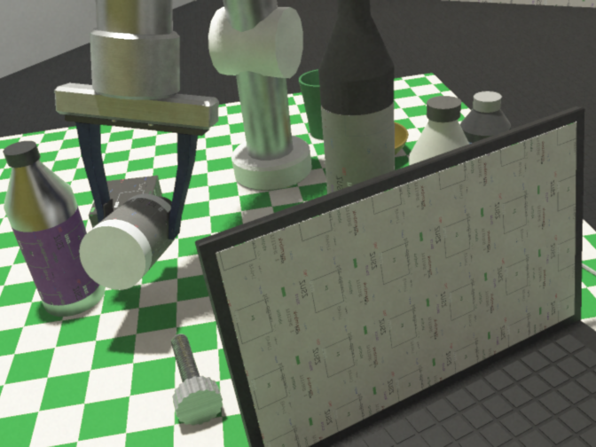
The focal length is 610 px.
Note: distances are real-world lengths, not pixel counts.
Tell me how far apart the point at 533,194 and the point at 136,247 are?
0.32 metres

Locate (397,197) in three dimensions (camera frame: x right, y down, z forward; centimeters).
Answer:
(6.7, -1.8, 41.4)

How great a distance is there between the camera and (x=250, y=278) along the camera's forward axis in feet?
1.25

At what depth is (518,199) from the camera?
46.5 centimetres

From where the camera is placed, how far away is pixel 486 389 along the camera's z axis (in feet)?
1.59

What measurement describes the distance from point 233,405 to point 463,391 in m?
0.19

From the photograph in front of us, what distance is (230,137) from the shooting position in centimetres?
95.6

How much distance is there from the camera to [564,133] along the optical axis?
1.528 ft

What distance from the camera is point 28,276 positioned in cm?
69.0

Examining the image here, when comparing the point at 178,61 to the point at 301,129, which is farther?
the point at 301,129

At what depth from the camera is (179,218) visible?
576 millimetres

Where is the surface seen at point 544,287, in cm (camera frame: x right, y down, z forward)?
(20.1, 5.3, 50.9)

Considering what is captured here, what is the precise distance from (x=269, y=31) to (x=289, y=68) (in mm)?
58

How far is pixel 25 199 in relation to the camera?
55.6 centimetres

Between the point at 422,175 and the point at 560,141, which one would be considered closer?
the point at 422,175

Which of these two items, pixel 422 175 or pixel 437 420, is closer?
pixel 422 175

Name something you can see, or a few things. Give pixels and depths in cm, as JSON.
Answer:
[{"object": "bolt", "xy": [194, 388], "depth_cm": 47.9}, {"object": "bottle", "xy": [127, 242], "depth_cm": 52.0}]

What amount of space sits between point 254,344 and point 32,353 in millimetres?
297
